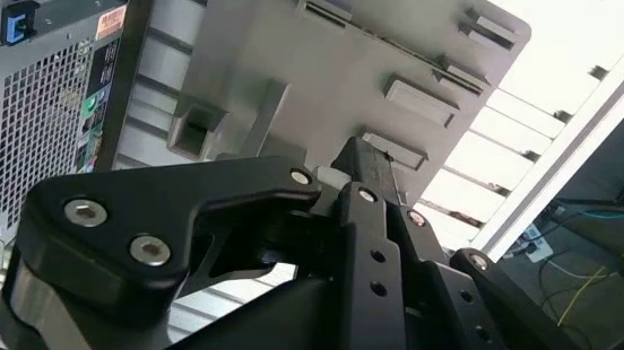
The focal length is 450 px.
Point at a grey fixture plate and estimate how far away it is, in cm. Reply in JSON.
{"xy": [259, 38], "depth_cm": 32.6}
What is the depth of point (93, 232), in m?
0.072
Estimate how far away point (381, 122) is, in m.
0.354
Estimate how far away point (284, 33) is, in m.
0.323
